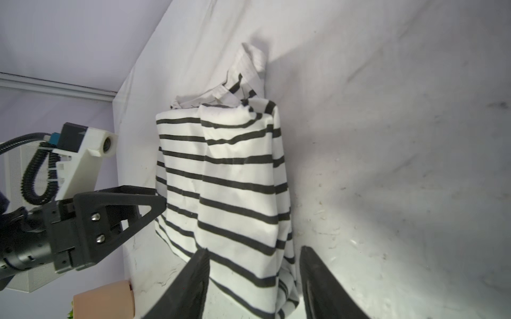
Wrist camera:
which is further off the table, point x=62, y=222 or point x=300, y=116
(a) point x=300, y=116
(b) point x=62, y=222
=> b
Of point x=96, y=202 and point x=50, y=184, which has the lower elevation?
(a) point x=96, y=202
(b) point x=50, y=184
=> a
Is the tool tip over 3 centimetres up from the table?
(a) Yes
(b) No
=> a
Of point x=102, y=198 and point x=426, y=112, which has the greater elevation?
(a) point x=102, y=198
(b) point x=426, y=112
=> a
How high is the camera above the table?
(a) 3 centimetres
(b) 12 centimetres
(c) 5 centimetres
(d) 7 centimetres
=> b
